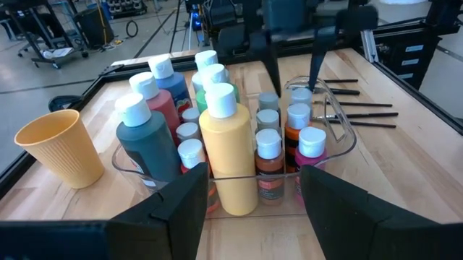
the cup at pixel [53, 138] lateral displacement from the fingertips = left by 24 cm
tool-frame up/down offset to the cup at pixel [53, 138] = down by 5 cm
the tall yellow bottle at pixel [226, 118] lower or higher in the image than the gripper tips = higher
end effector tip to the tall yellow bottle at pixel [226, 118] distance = 11 cm
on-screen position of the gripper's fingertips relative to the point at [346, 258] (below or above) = above
